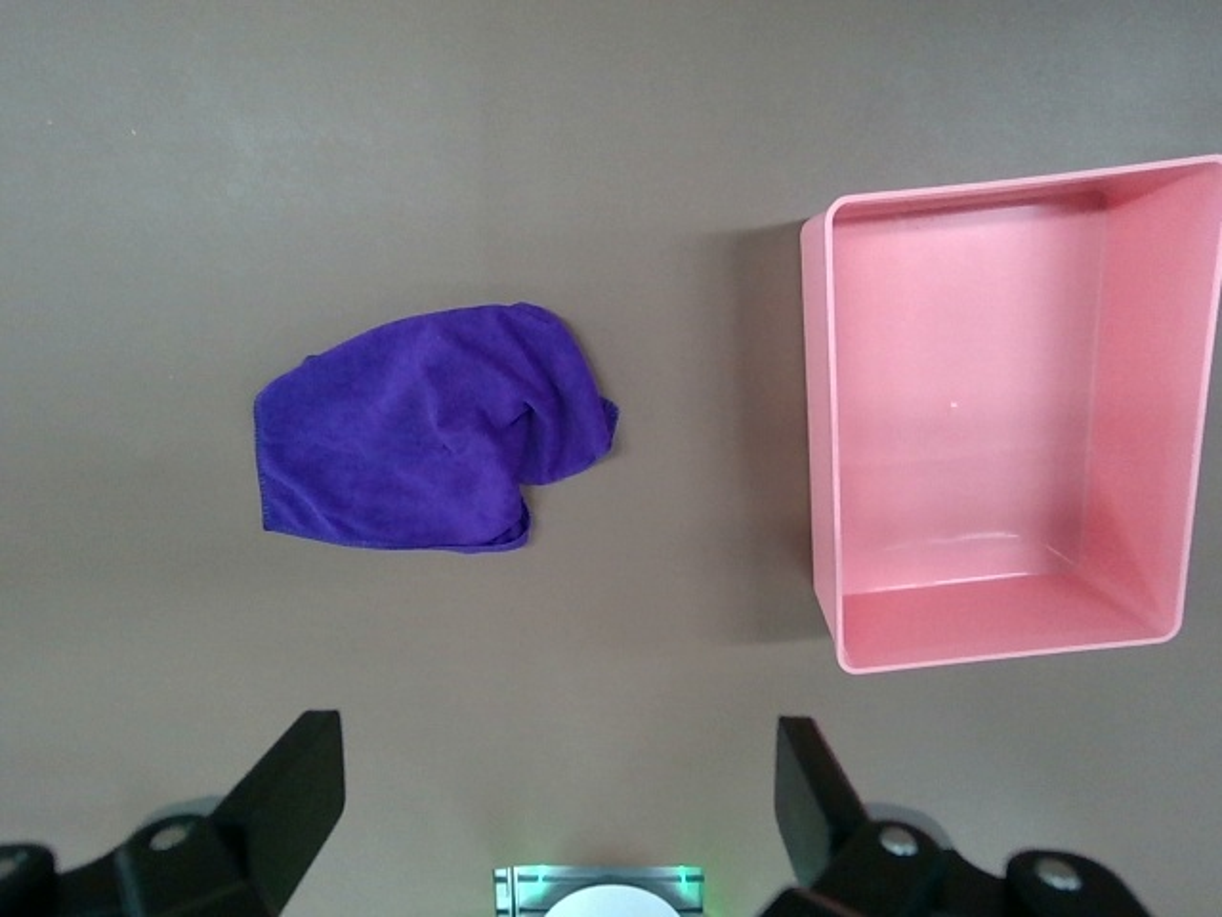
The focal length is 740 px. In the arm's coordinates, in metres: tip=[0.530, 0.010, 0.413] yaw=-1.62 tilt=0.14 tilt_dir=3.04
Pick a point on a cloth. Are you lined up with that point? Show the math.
Cloth: at (401, 440)
Where the gripper would land: (599, 407)
Offset right in the image ≈ -0.154 m
Offset up in the image ≈ -0.027 m
Image right, in the arm's axes = (cos(yaw), sin(yaw)) = (cos(-1.62), sin(-1.62)) = (-0.049, -0.999)
Image up, in the arm's axes = (-sin(yaw), cos(yaw)) = (0.999, -0.049)
Move = offset right * image right + offset up * image up = -0.154 * (-0.049, -0.999) + (-0.027) * (0.999, -0.049) = (-0.019, 0.155) m
Goal = tip + move = (0.530, 0.010) + (-0.019, 0.155) = (0.511, 0.165) m
Length of the move = sqrt((-0.019)^2 + 0.155^2) = 0.156 m
Lined up (within 0.02 m)? 0.156 >= 0.02, so no
